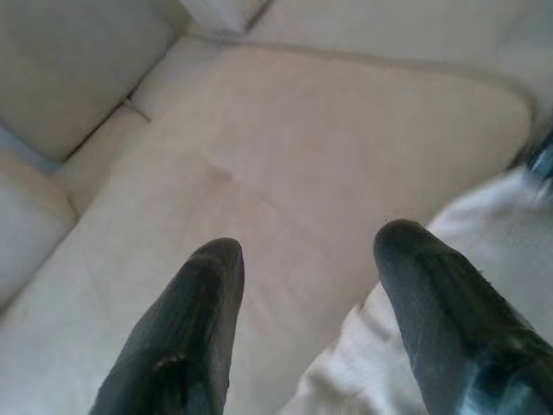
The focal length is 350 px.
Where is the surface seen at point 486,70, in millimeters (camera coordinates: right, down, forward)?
(263, -177, 437)

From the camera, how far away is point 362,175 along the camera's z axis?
41.6cm

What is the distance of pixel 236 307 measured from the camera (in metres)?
0.088

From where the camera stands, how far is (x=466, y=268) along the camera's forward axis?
0.230 ft

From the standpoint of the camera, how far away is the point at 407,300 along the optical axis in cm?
8.1

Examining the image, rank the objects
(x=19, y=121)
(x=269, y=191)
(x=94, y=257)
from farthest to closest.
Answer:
(x=19, y=121) → (x=94, y=257) → (x=269, y=191)

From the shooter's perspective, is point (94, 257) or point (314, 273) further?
point (94, 257)

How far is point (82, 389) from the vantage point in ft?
1.509

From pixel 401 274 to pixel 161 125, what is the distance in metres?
0.816

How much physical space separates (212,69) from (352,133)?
50.7cm

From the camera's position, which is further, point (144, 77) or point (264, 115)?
point (144, 77)

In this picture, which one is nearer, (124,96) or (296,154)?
(296,154)

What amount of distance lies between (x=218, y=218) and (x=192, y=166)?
0.153m

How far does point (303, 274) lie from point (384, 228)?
0.282 meters

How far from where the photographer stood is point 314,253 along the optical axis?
385mm

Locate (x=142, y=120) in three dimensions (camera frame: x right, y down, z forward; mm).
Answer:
(-338, -225, 870)

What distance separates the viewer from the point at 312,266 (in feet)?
1.238

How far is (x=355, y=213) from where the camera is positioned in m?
0.391

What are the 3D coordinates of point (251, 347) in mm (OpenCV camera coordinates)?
(-26, 140, 361)

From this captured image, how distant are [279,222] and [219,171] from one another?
0.172 meters

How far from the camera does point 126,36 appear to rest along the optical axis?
0.942 m

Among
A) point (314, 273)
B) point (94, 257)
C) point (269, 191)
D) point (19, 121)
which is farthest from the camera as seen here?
point (19, 121)

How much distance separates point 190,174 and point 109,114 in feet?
1.781
